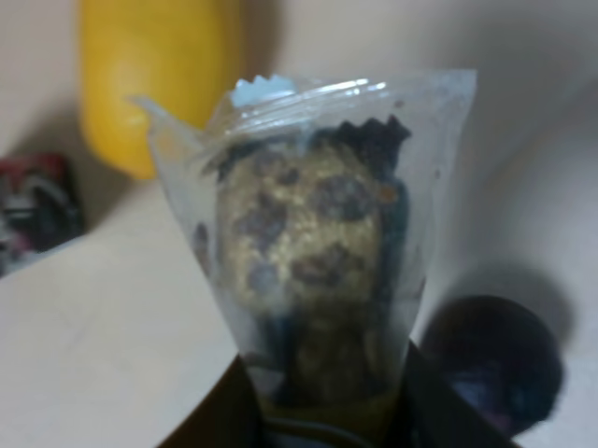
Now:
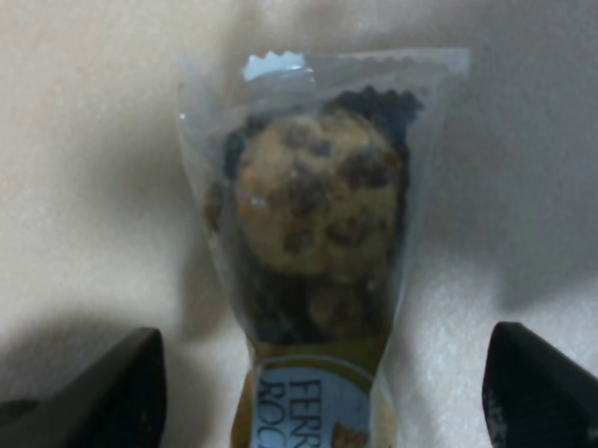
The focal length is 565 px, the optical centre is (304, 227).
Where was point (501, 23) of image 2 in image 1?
out of view
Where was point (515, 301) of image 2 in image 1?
out of view
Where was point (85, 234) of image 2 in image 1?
[542, 223]
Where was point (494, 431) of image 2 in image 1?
on the gripper
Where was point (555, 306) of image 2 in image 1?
out of view
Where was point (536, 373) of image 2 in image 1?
on the gripper
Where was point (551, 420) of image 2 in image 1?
on the gripper
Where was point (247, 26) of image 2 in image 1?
out of view
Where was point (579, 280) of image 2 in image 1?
out of view
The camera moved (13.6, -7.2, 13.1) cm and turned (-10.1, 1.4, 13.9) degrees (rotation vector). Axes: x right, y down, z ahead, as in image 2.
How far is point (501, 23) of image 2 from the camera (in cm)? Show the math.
Same point in image 1: out of view, so can't triangulate
Depth ≈ 10.9 cm
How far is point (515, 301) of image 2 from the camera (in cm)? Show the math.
Same point in image 1: out of view, so can't triangulate
Depth ≈ 13.2 cm
